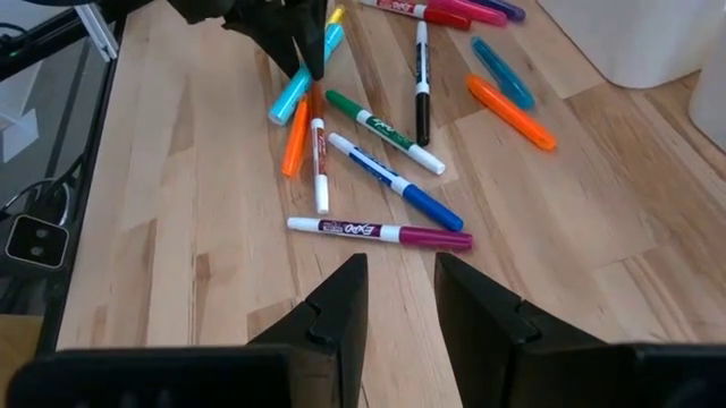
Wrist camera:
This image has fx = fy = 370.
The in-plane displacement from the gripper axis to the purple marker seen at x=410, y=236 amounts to 0.02 m to the right and 0.05 m down.
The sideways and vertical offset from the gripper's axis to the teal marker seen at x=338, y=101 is 0.04 m to the left and 0.03 m up.
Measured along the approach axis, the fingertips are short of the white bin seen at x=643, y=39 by 0.13 m.
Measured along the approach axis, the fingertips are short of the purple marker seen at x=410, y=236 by 0.12 m.
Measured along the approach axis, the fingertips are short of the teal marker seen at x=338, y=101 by 0.24 m.
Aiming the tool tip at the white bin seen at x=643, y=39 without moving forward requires 0.15 m to the right and 0.07 m up.
